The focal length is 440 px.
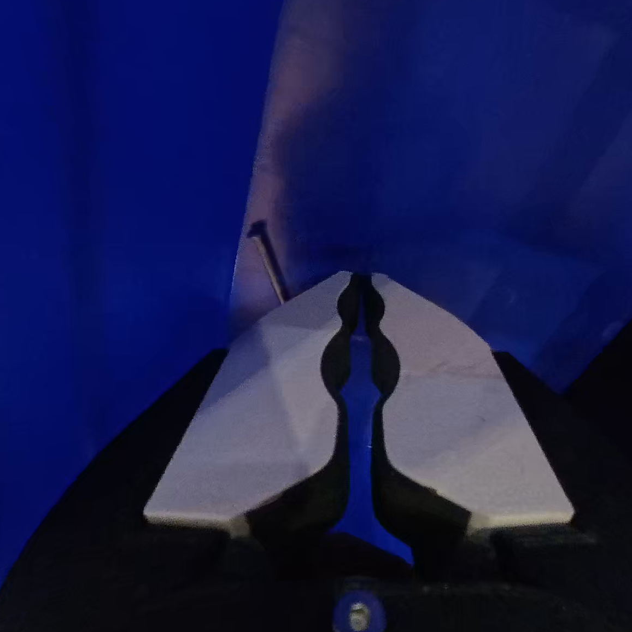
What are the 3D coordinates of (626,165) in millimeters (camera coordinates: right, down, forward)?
(86, -42, 112)

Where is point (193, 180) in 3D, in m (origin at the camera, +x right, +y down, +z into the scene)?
(-0.024, -0.028, 0.094)

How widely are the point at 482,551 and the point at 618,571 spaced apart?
17mm

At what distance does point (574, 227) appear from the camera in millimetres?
125

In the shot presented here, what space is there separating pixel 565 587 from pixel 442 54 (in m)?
0.111

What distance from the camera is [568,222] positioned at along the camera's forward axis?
124mm

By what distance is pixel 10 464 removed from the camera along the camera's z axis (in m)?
0.069

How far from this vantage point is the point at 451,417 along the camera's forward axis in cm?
7.7

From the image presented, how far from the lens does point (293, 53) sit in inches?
4.29

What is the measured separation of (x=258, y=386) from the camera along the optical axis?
0.285ft

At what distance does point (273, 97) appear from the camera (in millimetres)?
116

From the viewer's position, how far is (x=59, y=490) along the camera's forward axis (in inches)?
3.34

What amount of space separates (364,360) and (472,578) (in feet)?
0.376

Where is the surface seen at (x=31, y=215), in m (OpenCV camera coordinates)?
(-0.032, -0.012, 0.055)

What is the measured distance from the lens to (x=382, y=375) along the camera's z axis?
3.98 inches
